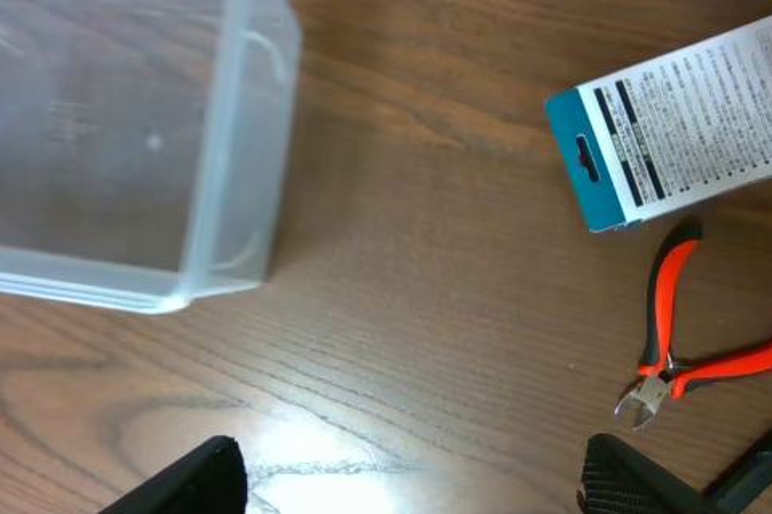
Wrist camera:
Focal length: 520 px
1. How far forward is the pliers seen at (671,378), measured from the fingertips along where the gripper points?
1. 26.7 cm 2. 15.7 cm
2
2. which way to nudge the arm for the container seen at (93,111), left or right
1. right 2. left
2
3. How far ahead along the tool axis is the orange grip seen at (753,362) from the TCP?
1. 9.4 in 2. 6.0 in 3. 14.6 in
2
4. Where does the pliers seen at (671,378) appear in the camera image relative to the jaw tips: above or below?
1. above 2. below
1
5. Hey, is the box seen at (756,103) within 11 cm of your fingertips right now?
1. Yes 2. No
2
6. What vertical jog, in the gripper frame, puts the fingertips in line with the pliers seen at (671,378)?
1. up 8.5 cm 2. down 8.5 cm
2
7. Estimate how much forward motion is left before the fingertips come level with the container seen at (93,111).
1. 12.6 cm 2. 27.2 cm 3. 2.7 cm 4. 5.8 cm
2
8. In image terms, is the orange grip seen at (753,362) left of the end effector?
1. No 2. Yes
1
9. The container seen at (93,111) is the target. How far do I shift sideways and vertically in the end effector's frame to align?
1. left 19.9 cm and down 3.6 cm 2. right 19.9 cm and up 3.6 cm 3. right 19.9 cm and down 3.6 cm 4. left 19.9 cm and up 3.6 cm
4
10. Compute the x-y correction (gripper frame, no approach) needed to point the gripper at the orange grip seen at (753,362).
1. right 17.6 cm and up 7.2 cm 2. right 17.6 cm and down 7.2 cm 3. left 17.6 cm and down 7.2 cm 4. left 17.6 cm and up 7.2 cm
2
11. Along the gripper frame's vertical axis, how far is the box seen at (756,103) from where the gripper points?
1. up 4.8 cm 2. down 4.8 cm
1
